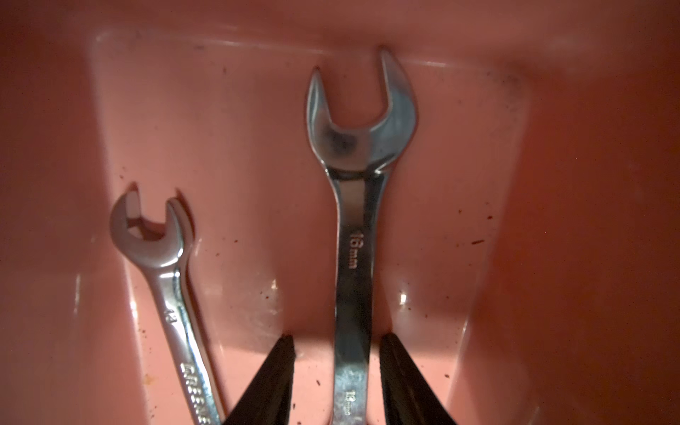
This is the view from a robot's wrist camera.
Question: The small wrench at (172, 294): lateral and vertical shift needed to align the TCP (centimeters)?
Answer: 6.1 centimetres to the left and 2.2 centimetres up

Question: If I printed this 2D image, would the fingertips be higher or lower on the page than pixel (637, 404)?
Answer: higher

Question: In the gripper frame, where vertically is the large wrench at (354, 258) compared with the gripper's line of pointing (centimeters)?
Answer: 3.7 centimetres up

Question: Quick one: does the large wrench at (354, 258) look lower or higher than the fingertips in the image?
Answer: higher

